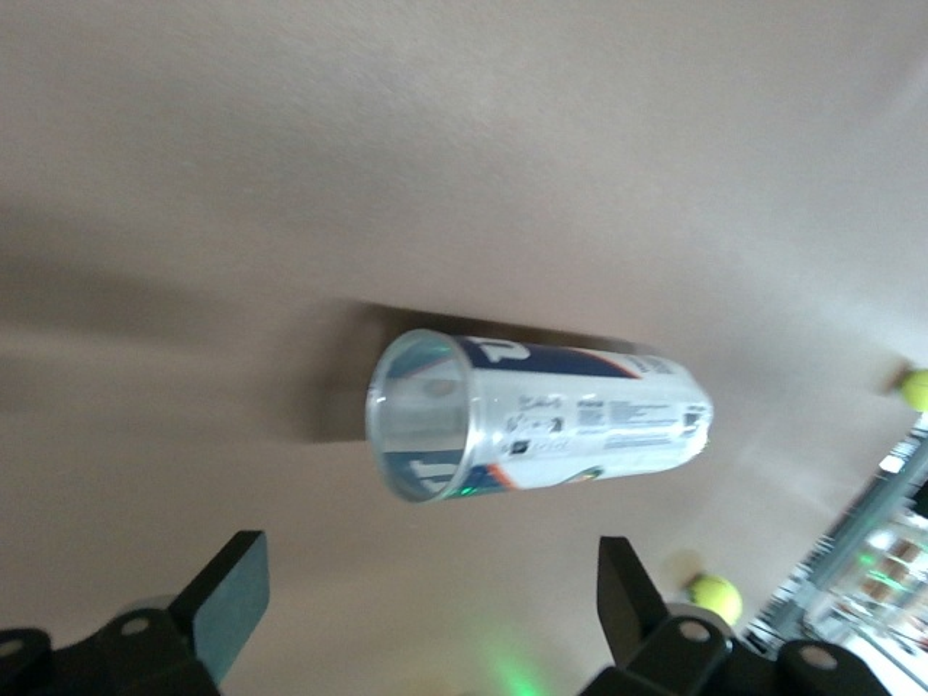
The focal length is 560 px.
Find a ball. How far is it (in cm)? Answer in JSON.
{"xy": [711, 593], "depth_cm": 77.4}
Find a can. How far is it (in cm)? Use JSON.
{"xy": [471, 416], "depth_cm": 22.5}
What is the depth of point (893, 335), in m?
0.719
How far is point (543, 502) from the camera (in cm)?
42.7
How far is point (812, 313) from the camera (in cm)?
52.9
